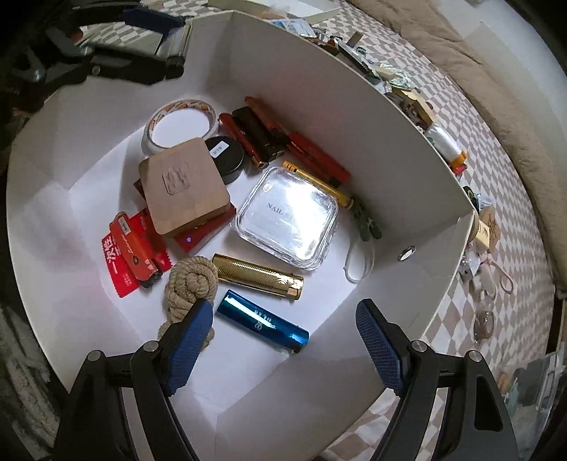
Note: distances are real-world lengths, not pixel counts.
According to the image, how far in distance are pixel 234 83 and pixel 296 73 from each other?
0.12 meters

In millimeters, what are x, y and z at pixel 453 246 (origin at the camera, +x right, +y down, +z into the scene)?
(118, 2, 121)

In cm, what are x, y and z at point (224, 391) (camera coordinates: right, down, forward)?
(-5.6, 13.5, 16.2)

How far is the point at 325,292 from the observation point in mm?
203

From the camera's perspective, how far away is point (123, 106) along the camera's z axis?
5.97 inches

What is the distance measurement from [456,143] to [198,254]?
43.6 centimetres

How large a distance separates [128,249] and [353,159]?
0.723 feet

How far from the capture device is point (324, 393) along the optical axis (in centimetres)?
10.4

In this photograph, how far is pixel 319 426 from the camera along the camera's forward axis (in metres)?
0.08

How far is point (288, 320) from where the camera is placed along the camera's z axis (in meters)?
0.19

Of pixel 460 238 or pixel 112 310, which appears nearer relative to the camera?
pixel 460 238

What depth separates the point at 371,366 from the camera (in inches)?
3.83

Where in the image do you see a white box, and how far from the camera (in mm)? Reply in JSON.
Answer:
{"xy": [319, 81], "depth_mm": 153}

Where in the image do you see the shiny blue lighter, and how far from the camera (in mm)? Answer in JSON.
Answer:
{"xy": [261, 321], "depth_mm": 173}

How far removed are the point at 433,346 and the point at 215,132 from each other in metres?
0.38

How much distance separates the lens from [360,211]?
21.3cm

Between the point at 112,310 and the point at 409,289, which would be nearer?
the point at 409,289

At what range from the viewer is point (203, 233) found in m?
0.17

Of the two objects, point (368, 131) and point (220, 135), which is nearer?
point (368, 131)
